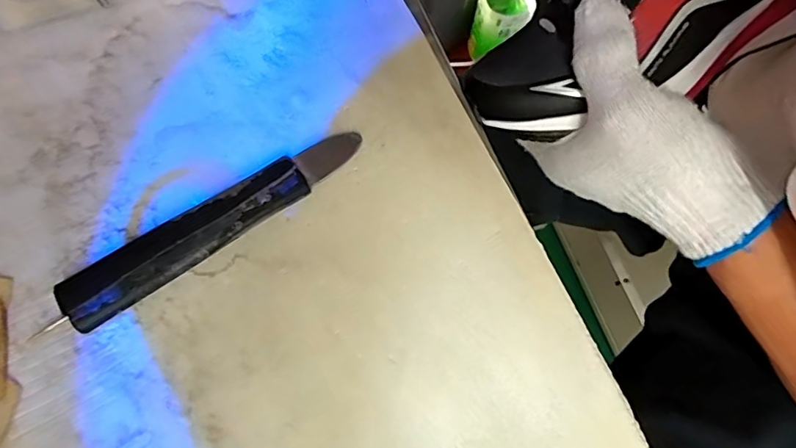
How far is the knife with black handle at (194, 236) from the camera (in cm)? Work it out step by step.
Edges: (31, 335), (362, 143)
True span ≈ 19.9 cm
Apparent span = √((362 − 31)² + (335 − 143)²) = 383 px
Focal length ≈ 520 px
Depth = focal length × true span / apparent span = 520 × 19.9 / 383 = 27.0 cm
